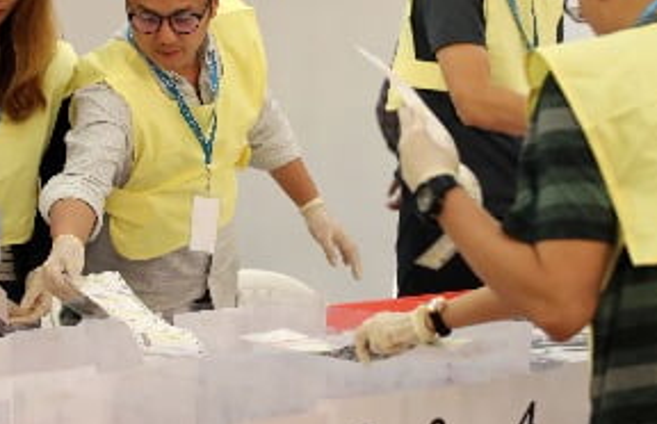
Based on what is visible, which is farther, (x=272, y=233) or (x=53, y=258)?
(x=272, y=233)

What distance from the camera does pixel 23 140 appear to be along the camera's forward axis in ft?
11.3

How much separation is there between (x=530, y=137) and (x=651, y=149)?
131 mm

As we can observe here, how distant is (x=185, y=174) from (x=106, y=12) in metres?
3.36

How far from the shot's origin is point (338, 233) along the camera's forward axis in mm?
3813

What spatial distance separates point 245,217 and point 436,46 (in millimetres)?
3276

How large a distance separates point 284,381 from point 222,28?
1080mm

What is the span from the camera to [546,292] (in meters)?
2.10

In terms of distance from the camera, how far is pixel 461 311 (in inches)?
103

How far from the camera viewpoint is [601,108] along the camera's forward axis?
209cm

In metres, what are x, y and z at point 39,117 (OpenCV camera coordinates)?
(-0.48, -0.16, 3.46)

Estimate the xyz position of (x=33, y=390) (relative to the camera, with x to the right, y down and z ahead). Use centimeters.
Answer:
(-37, 22, 261)

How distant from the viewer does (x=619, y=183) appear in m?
2.09

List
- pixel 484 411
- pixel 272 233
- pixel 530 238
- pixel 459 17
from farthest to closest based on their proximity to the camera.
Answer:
pixel 272 233, pixel 459 17, pixel 484 411, pixel 530 238

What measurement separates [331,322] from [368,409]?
0.98 meters

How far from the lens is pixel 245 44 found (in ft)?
12.0

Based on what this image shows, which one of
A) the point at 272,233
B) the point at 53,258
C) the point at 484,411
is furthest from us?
the point at 272,233

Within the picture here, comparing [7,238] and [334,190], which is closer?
[7,238]

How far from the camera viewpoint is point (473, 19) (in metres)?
3.72

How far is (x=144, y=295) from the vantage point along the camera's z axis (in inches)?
139

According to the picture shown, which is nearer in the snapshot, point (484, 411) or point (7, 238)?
point (484, 411)

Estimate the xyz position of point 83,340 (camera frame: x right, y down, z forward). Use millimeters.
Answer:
(-344, 181, 2919)

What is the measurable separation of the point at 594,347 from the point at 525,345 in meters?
0.73
